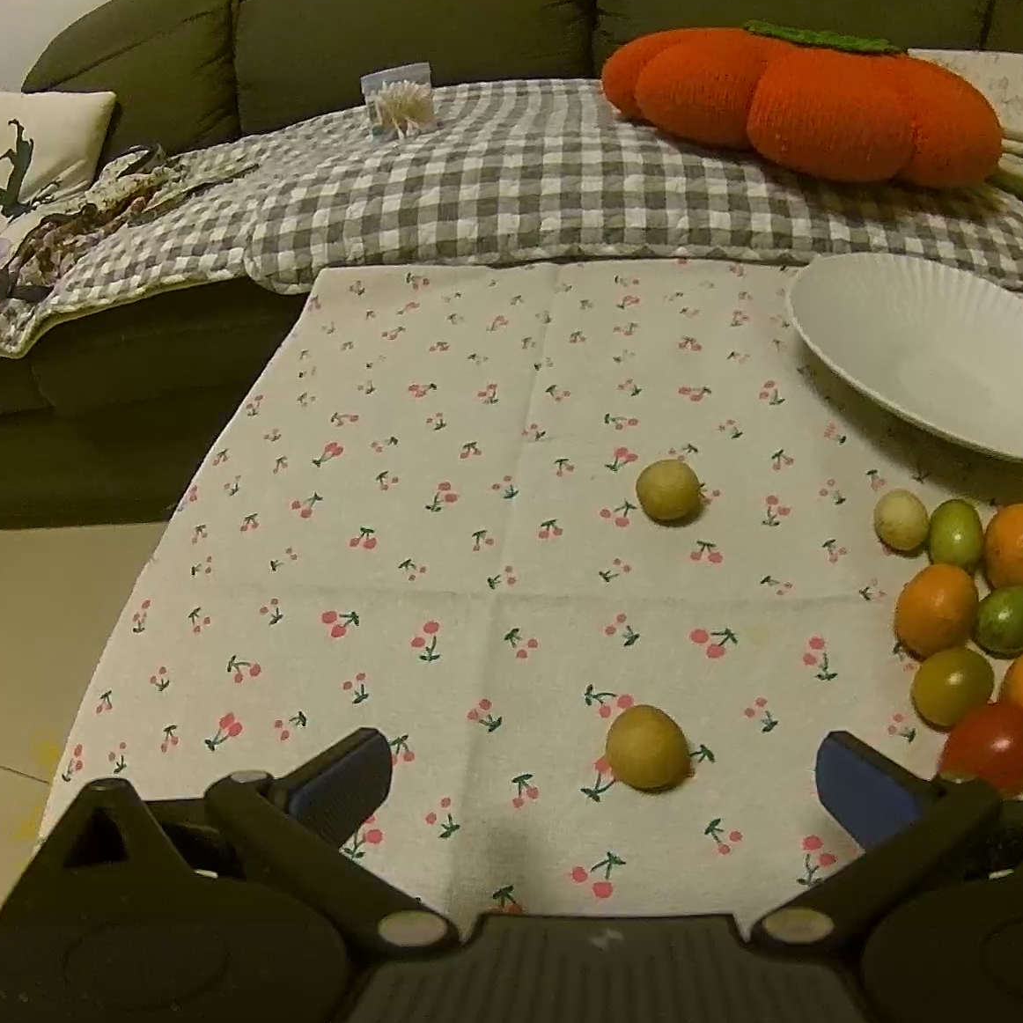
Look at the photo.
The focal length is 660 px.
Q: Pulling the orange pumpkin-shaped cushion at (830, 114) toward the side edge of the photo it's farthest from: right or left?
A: left
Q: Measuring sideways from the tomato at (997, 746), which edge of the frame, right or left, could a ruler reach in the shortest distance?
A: right
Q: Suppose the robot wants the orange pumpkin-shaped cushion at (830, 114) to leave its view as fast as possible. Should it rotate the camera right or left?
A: left
